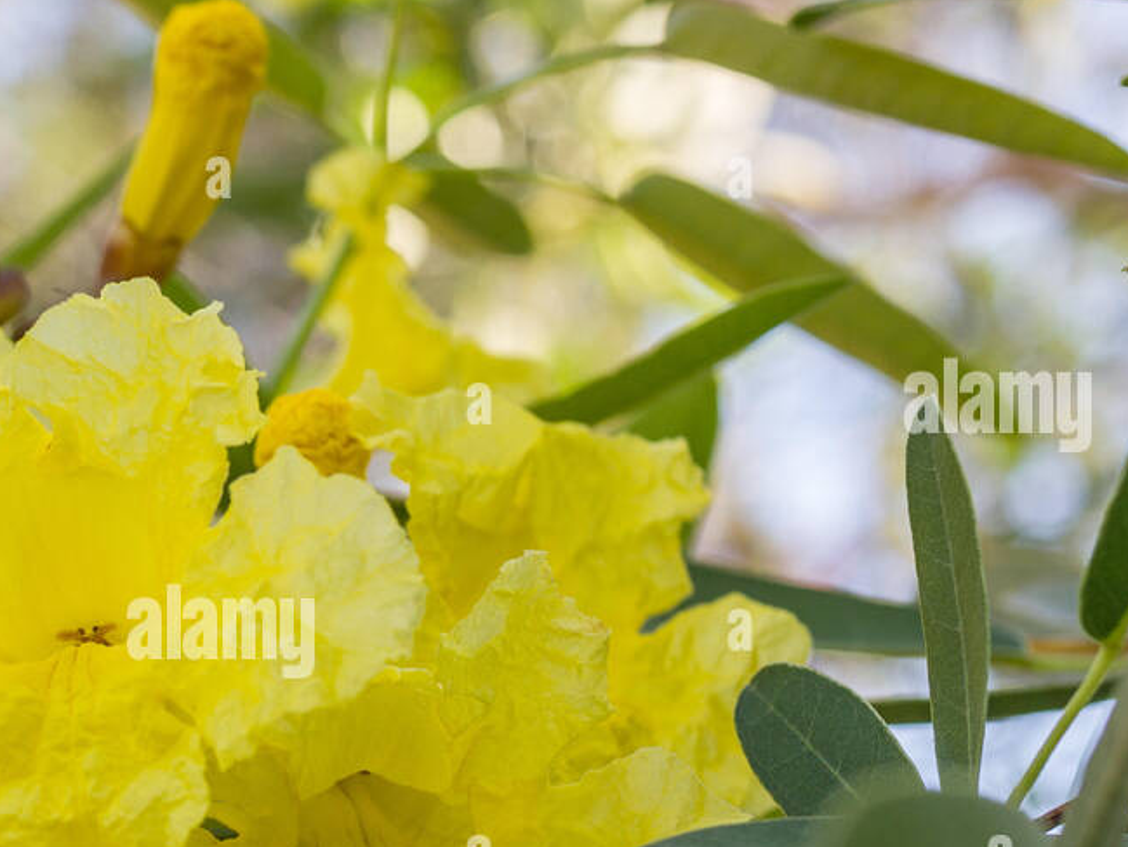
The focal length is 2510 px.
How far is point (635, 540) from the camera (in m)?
0.270
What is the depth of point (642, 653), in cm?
27.0
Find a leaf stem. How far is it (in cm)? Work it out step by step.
Position in the image: (1066, 717)
Edges: (1012, 806), (1116, 640)
Span in the image = √((1116 − 1012)² + (806 − 640)²) = 196 px
True span ≈ 2.0 cm
Depth = focal length × true span ÷ span in the image = 2510 × 2.0 ÷ 196 = 25.6 cm
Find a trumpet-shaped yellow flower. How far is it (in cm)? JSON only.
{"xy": [56, 616], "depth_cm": 24.5}
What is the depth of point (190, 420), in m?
0.239
